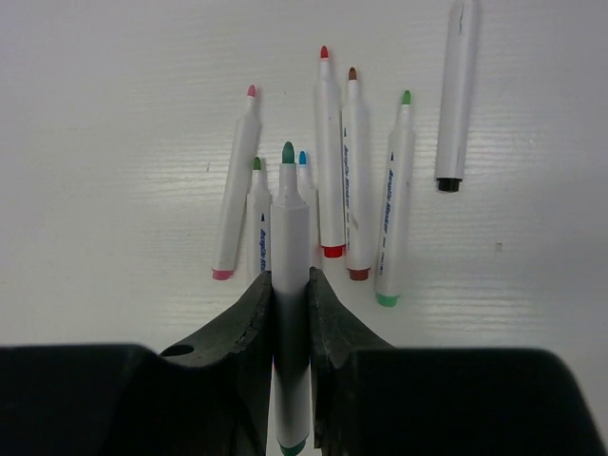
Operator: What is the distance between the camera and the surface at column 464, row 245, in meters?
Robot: 0.197 m
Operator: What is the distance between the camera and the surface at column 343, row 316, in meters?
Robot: 0.095 m
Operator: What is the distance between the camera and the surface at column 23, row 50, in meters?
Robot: 0.236 m
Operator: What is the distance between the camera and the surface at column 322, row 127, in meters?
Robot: 0.202 m
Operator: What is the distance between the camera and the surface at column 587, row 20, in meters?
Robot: 0.176 m
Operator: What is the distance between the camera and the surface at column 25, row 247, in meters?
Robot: 0.251 m
